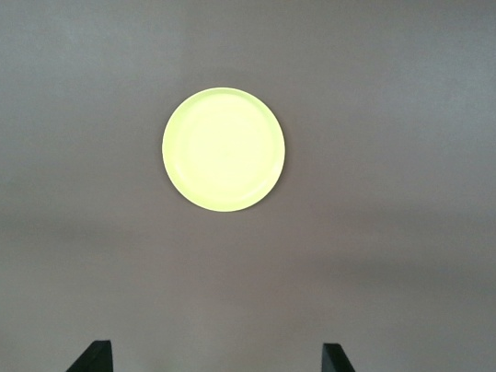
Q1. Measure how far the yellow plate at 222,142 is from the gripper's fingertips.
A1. around 42.5 centimeters

